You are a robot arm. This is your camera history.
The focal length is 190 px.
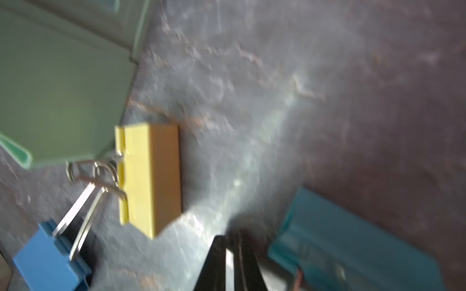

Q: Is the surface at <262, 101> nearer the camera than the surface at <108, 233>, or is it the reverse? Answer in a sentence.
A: Of the surface at <262, 101> and the surface at <108, 233>, nearest the camera position is the surface at <262, 101>.
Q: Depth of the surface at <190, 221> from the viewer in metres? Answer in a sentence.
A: In this image, the depth of the surface at <190, 221> is roughly 0.109 m.
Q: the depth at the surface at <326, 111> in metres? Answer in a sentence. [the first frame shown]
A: Looking through the camera, the surface at <326, 111> is about 0.082 m away.
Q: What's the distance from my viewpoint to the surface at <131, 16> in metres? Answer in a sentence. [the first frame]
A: The distance between the camera and the surface at <131, 16> comes out to 0.110 m.
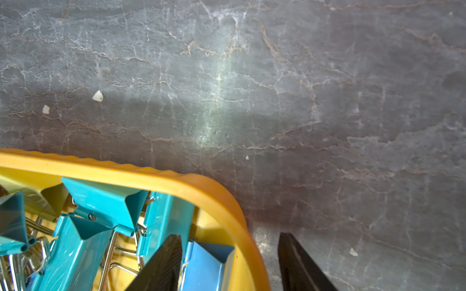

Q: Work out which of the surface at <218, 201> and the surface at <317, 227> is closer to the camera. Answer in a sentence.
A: Of the surface at <218, 201> and the surface at <317, 227>, the camera is closer to the surface at <218, 201>.
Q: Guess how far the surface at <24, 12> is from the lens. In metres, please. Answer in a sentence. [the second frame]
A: The surface at <24, 12> appears at a camera distance of 0.150 m.
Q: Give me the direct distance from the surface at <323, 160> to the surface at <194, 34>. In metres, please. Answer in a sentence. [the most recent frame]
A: Between the surface at <323, 160> and the surface at <194, 34>, the distance is 0.130 m.
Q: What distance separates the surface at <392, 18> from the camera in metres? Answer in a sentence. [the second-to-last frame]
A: The surface at <392, 18> is at a depth of 0.073 m.
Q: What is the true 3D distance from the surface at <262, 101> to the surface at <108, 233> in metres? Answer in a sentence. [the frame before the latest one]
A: The distance of the surface at <262, 101> from the surface at <108, 233> is about 0.135 m.
